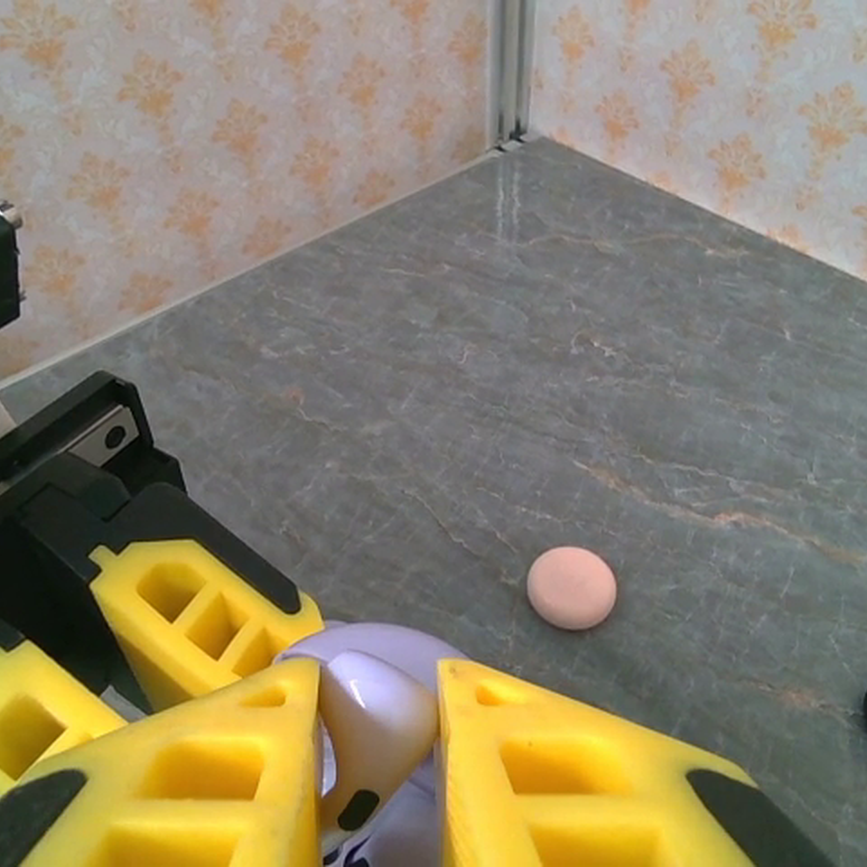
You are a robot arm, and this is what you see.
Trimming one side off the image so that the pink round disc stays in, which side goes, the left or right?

Left.

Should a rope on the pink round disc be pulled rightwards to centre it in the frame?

No.

